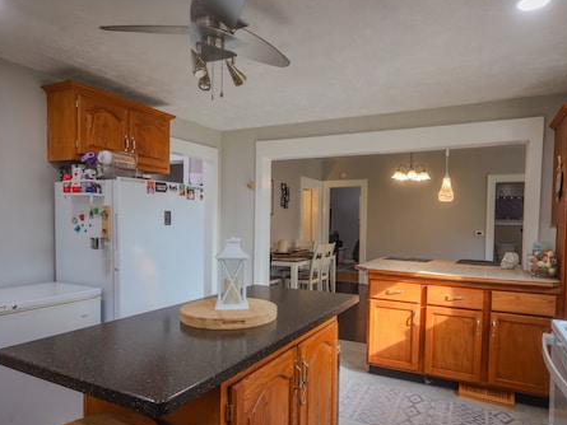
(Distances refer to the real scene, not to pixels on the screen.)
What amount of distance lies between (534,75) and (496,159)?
409cm

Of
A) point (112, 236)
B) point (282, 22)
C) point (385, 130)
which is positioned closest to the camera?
point (282, 22)

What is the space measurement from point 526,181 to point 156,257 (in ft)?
9.63

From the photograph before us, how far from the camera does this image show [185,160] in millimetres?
4892

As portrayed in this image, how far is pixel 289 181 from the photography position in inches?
272

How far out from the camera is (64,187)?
267cm

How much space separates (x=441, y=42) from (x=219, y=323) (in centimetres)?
192

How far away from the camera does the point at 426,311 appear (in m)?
2.80

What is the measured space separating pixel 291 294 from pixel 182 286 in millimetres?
1303

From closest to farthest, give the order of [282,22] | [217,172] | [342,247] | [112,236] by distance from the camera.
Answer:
[282,22] < [112,236] < [217,172] < [342,247]

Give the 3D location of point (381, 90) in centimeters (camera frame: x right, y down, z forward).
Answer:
(75, -92, 295)

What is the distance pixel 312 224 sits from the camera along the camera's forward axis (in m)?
7.88

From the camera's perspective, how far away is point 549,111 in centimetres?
292

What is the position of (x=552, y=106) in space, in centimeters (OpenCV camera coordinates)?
(207, -81, 291)

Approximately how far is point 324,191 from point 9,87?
5.92 meters

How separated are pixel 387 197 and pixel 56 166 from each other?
5.56m

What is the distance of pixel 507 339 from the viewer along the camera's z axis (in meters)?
2.54

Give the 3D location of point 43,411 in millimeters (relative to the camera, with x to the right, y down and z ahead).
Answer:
(-1365, 1142, 2166)

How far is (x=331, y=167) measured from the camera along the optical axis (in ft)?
25.5

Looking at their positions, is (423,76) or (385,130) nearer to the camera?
(423,76)

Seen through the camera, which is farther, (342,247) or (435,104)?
(342,247)

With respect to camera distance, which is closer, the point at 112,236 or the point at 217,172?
the point at 112,236

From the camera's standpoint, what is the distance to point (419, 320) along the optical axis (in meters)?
2.81
